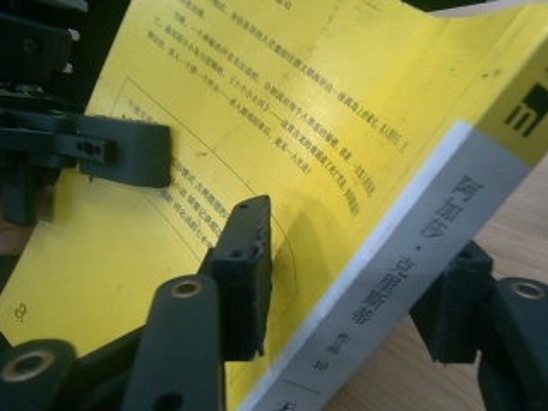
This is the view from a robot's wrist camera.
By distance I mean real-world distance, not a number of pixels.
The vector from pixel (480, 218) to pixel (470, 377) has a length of 12.2 centimeters.
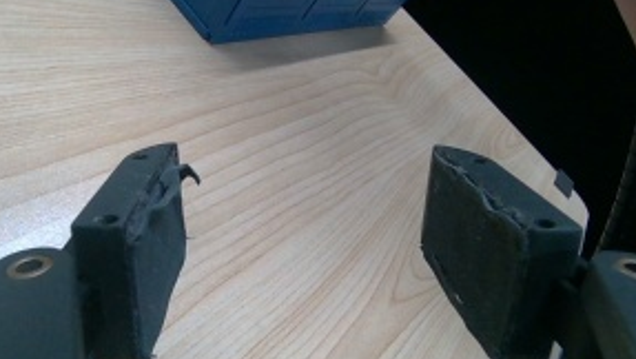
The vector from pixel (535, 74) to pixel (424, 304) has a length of 48.8 centimeters.
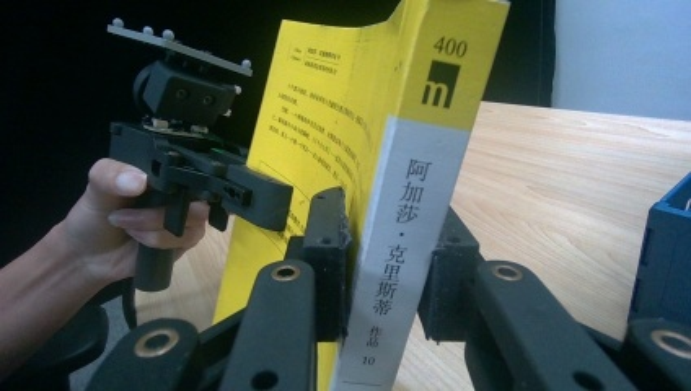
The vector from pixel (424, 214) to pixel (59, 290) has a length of 31.6 centimeters.
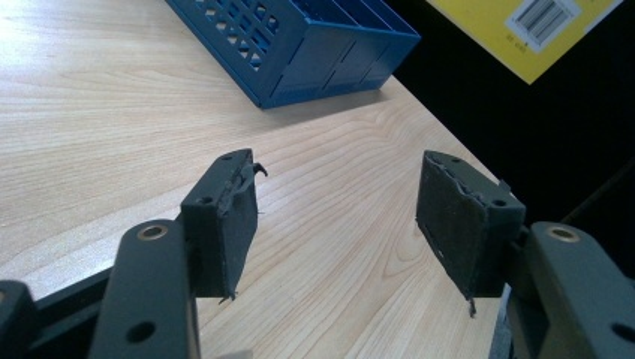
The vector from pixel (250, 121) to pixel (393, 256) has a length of 16.3 centimeters.
